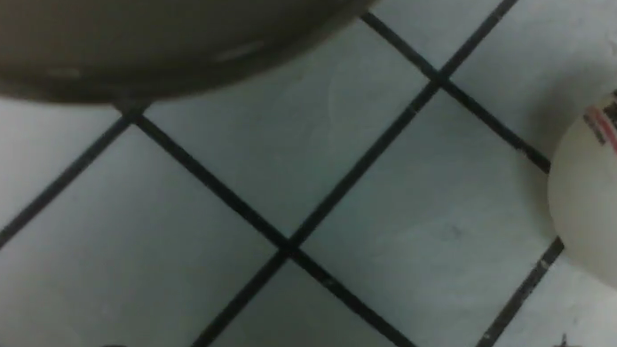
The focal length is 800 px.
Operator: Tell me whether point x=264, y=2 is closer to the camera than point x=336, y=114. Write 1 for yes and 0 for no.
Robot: 1
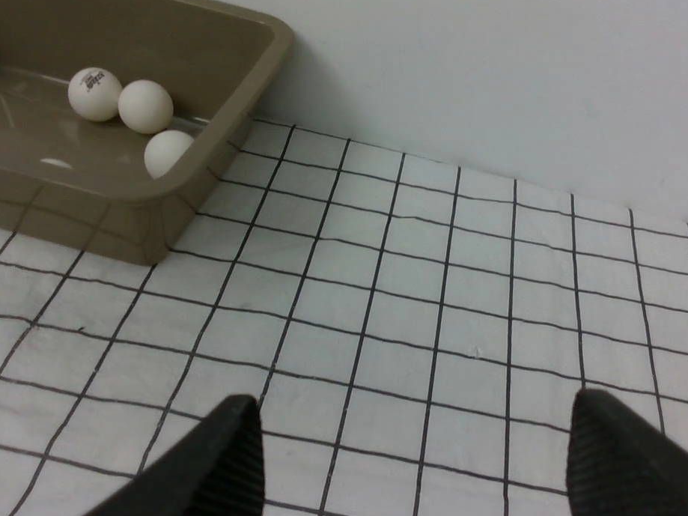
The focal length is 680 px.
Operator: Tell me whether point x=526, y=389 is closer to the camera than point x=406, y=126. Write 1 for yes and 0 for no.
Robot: 1
